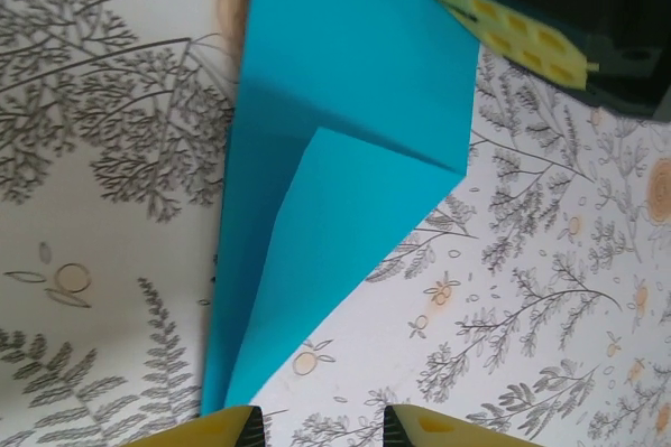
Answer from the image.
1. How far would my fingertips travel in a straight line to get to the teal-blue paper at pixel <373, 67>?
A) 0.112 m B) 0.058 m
A)
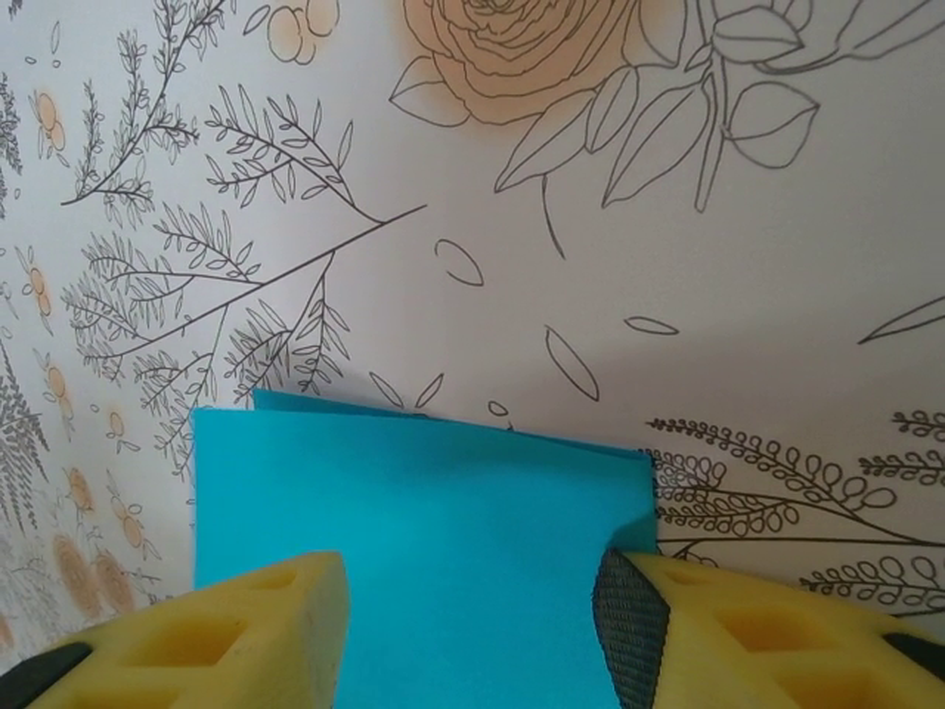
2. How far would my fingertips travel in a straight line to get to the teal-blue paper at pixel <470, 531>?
0.010 m
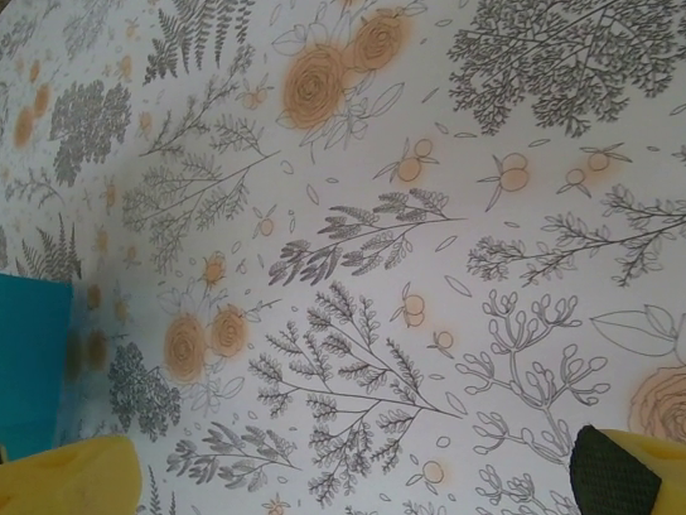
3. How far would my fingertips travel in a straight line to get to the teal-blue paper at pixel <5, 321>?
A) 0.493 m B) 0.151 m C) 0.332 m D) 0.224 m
C)
